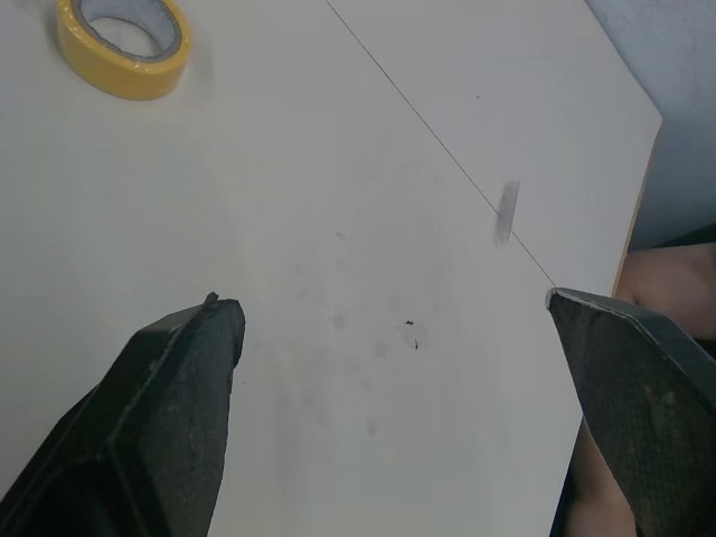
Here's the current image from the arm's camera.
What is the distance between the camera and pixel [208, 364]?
7.9 cm
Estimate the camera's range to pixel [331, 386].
21.6 cm
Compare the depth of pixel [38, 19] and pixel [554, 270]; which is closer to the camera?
Pixel [38, 19]
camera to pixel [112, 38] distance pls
20.2 cm
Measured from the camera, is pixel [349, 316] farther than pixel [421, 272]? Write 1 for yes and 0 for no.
0
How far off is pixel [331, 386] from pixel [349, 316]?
3.8 cm
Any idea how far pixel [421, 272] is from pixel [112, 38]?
19.8 cm
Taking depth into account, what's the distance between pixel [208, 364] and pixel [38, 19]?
19.2 cm
